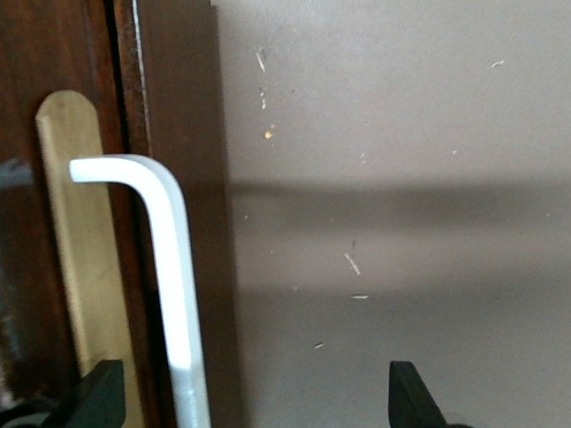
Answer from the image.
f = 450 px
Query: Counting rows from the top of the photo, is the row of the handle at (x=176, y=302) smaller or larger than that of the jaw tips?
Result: smaller
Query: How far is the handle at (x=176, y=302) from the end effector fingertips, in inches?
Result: about 1.9 in
